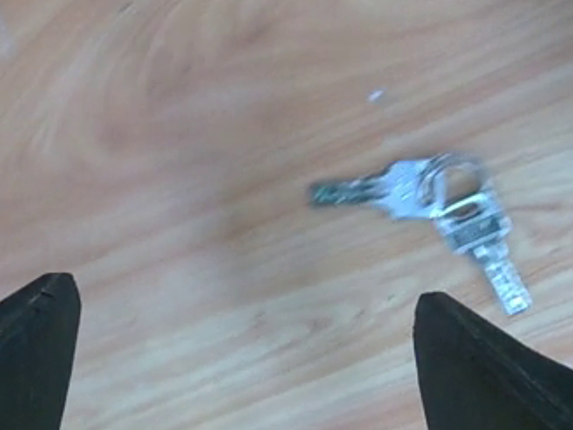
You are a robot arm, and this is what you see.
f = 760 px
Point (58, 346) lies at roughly 13.3 centimeters from the camera.
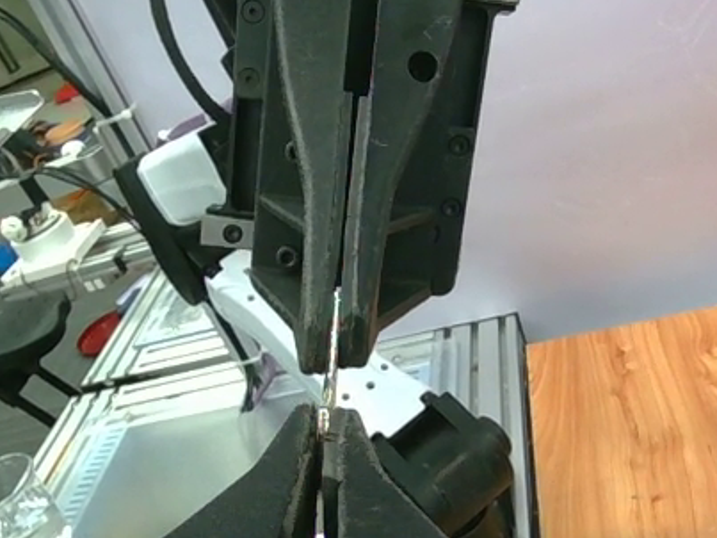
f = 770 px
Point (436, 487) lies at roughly 46.2 centimeters from the camera.
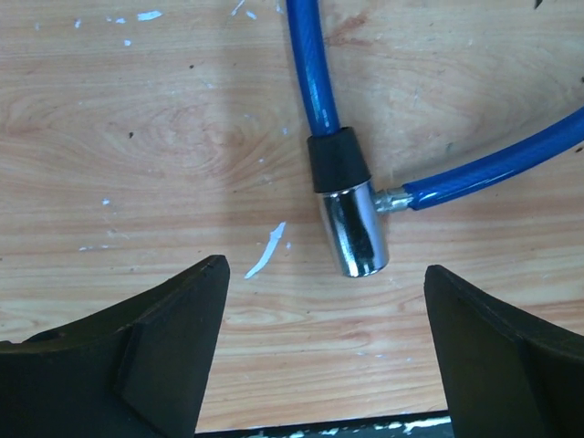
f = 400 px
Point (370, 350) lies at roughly 20.8 centimeters from the camera.
